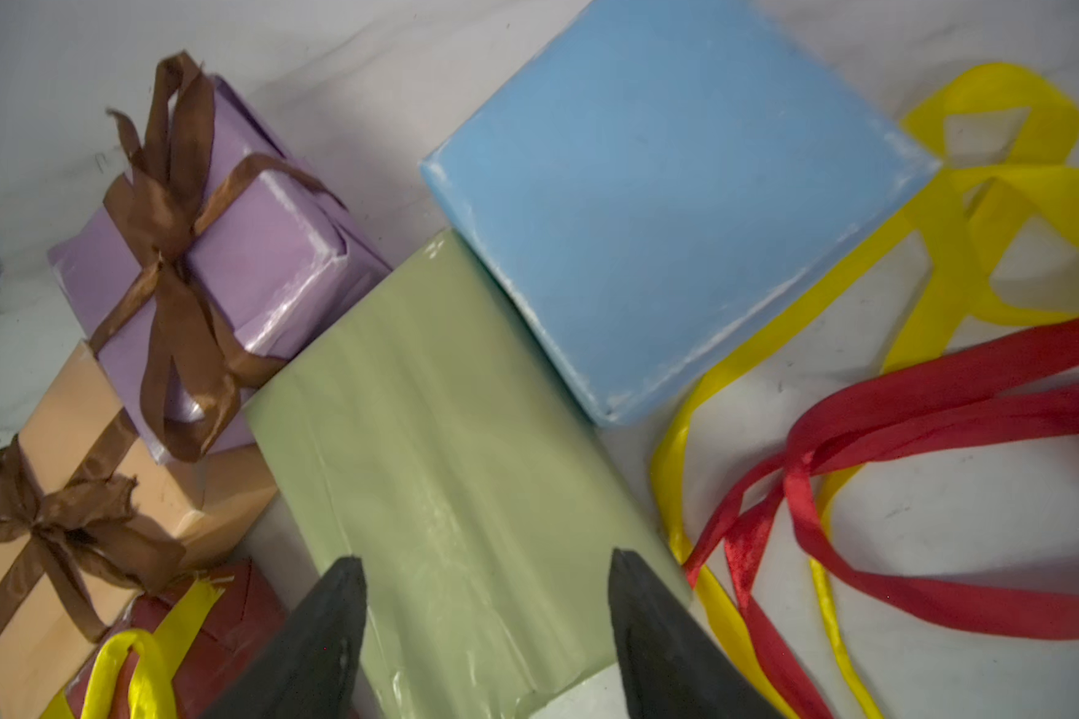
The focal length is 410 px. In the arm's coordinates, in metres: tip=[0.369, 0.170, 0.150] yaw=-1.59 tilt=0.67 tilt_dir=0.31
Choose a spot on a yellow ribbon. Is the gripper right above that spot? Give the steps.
Yellow ribbon: pixel (968, 256)
Spot straight below the gripper: (530, 511)
Offset right in the picture ~ 0.189 m
Offset up in the picture ~ 0.100 m
Picture right, in the arm's axes = (cos(yaw), sin(yaw)) = (cos(-1.59), sin(-1.59)) = (-0.019, -1.000)
Picture up, in the arm's axes = (-sin(yaw), cos(yaw)) = (1.000, -0.019)
Move = offset right * picture right + offset up * picture up = 0.189 * (-0.019, -1.000) + 0.100 * (1.000, -0.019) = (0.096, -0.191) m
Goal = tip + move = (0.369, 0.170) + (0.096, -0.191) = (0.465, -0.021) m
Distance to move = sqrt(0.096**2 + (-0.191)**2) = 0.214 m
Lined up (within 0.02 m)? 0.214 >= 0.02, so no
